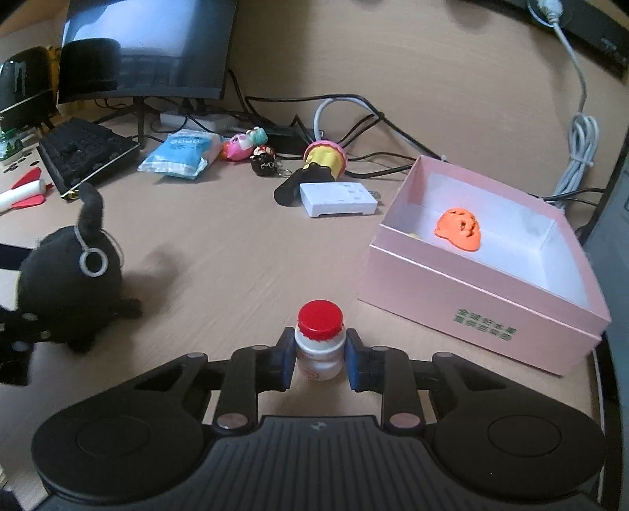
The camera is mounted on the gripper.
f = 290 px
**Which is the closer of the two, the orange toy at pixel (458, 222) or the red cap at pixel (320, 320)?**
The red cap.

**Which one is farther, camera-wise: the plush at pixel (67, 282) or the open pink box at pixel (483, 302)?**
The open pink box.

**Estimate how far the open pink box at pixel (483, 302) lies from the red cap at pixel (320, 320) in the physical scene. Roughly is fine. Say it as you would aloud.**
Twelve centimetres.

**Edge to edge, how wide is the red cap at pixel (320, 320)? Roughly is fine. Say it as you would aloud.**
Two centimetres.

**What distance separates the plush at pixel (67, 282) from the orange toy at pixel (458, 222)? Roughly is fine. Say it as you would aloud.**
Thirty-five centimetres.

